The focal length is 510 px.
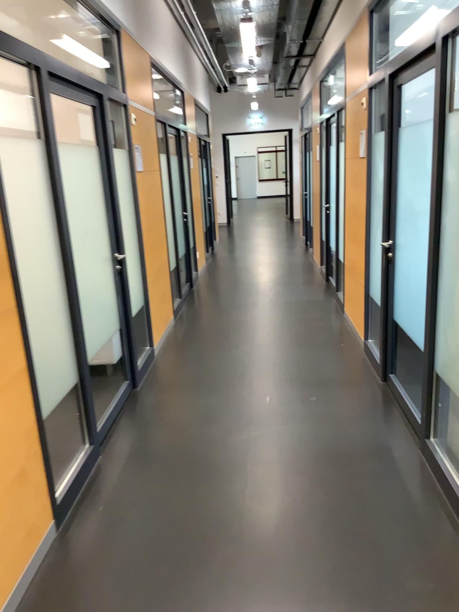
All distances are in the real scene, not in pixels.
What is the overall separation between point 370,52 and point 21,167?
3.10 m

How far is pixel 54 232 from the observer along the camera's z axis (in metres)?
2.48

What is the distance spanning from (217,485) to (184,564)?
528 mm

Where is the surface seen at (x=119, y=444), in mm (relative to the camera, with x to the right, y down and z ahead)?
(-646, 862, 3025)

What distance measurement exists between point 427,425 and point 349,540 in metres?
0.74

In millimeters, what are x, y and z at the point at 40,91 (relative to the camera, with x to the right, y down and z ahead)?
(-888, -985, 2412)

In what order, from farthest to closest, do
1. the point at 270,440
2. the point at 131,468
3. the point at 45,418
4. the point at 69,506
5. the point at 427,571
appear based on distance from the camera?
1. the point at 270,440
2. the point at 131,468
3. the point at 69,506
4. the point at 45,418
5. the point at 427,571

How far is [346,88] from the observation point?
432 centimetres

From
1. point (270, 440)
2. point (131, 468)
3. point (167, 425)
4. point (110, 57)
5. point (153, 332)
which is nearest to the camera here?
point (131, 468)

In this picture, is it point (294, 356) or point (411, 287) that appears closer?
point (411, 287)

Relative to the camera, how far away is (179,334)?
4871 mm

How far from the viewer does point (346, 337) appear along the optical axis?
4.55m

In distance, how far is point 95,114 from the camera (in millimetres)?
3350

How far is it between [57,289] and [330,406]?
188 centimetres

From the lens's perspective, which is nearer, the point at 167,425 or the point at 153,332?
the point at 167,425

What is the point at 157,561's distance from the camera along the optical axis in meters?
2.12

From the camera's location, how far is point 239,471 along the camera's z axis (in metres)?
2.70

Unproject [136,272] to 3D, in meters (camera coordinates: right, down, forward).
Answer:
(-0.73, -0.21, 4.05)

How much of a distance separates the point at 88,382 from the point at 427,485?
6.11 ft

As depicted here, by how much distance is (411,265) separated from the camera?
296cm

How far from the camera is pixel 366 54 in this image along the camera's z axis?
3.97 meters

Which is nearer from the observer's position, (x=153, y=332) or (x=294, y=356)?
(x=294, y=356)

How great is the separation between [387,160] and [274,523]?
227cm
